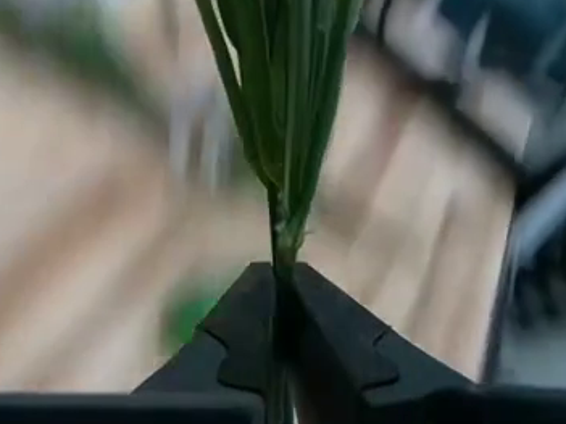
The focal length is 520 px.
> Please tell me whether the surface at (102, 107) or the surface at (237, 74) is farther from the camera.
the surface at (102, 107)
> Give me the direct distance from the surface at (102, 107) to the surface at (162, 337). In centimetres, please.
roughly 21.1 centimeters
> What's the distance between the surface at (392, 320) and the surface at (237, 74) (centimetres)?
roughly 45.7 centimeters
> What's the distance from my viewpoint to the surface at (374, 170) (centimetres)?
roughly 61.8 centimeters
